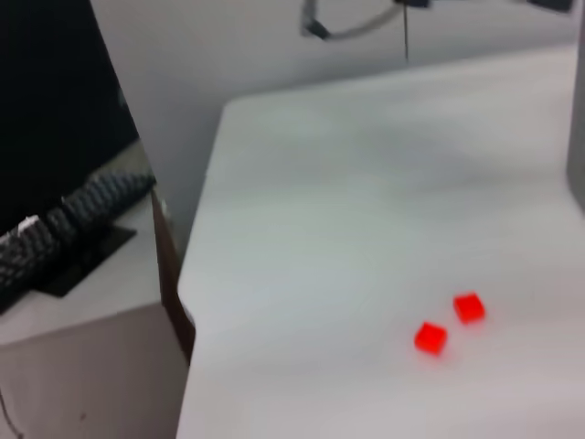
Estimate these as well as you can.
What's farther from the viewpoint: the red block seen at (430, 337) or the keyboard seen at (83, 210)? the keyboard
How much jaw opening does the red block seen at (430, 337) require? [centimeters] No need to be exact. 2 centimeters
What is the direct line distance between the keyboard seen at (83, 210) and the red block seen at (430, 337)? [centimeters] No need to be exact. 75 centimeters
